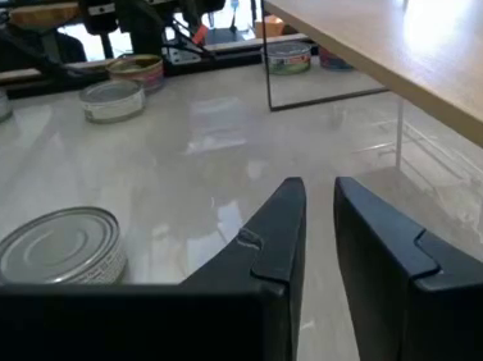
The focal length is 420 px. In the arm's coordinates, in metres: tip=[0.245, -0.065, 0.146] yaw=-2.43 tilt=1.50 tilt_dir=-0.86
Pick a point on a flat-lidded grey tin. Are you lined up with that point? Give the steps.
Flat-lidded grey tin: pixel (60, 250)
Where the gripper would land if lowered vertically: below the picture
Offset right in the picture ≈ -0.175 m
Offset up in the picture ≈ 0.132 m
Picture right, in the arm's axes = (cos(yaw), sin(yaw)) = (cos(-2.43), sin(-2.43)) = (-0.757, -0.653)
Picture up, in the arm's axes = (-sin(yaw), cos(yaw)) = (0.653, -0.757)
Move = offset right · picture right + offset up · picture up = -0.175 · (-0.757, -0.653) + 0.132 · (0.653, -0.757) = (0.219, 0.014) m
Goal = tip + move = (0.245, -0.065) + (0.219, 0.014) = (0.464, -0.051) m
Length of the move = √(0.219² + 0.014²) = 0.219 m
Lined up (within 0.02 m)? 0.219 ≥ 0.02, so no
